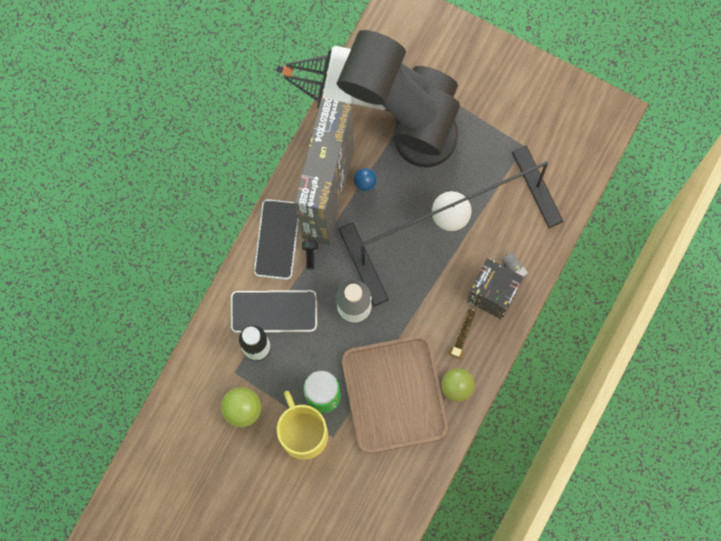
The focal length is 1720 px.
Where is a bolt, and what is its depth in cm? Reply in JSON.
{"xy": [462, 335], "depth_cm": 313.2}
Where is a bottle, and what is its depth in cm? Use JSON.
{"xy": [353, 301], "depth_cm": 302.1}
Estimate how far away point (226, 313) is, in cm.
316.4
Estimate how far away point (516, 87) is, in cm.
324.1
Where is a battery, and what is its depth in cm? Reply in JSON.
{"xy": [514, 264], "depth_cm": 315.0}
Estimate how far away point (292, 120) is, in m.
4.065
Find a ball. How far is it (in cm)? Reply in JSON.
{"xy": [365, 179], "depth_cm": 316.6}
